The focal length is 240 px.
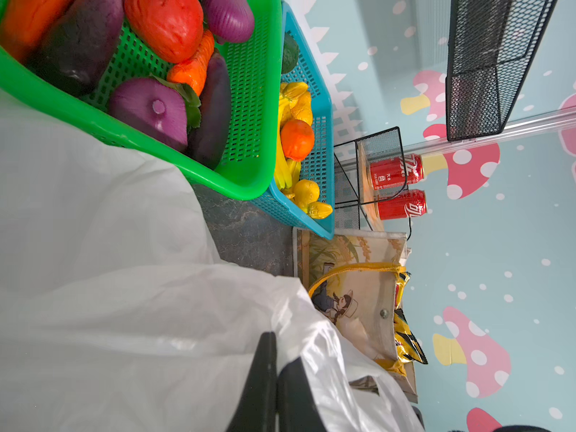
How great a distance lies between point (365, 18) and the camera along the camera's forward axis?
0.454 metres

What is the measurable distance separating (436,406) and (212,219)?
757 millimetres

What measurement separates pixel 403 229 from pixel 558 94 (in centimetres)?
48.2

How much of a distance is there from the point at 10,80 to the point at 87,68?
0.298ft

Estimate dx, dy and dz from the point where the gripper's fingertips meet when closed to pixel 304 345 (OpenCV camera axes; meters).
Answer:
(0.012, 0.003, 0.009)

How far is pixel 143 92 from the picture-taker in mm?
205

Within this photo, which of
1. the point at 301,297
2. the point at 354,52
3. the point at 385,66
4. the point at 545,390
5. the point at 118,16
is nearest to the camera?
the point at 301,297

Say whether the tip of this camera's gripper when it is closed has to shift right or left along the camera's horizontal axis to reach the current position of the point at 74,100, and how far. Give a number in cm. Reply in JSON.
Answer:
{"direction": "left", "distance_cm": 11.9}

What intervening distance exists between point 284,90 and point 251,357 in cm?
38.7

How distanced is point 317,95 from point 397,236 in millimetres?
360

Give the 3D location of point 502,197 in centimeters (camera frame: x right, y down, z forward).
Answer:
(60.6, -5.2, 71.7)

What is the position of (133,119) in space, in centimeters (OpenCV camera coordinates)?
(-13.6, -7.9, 20.1)

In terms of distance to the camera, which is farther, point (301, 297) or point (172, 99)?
point (172, 99)

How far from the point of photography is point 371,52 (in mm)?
517

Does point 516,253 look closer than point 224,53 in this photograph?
No

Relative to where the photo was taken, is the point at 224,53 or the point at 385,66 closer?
the point at 224,53

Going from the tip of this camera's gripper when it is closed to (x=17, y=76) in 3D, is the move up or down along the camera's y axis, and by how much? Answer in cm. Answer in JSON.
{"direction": "up", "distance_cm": 11.4}

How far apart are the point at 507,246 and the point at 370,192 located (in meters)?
0.422

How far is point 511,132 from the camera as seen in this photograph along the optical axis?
0.729 metres

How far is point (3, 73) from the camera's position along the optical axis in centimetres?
11.0

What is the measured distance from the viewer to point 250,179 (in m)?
0.275

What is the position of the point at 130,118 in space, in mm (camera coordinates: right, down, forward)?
(-137, -80, 201)

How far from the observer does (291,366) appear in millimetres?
75

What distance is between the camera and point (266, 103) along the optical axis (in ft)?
1.040

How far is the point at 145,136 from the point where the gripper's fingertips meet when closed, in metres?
0.155

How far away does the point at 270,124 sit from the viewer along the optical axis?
308 millimetres

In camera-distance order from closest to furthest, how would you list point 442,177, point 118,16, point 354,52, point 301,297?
point 301,297 → point 118,16 → point 354,52 → point 442,177
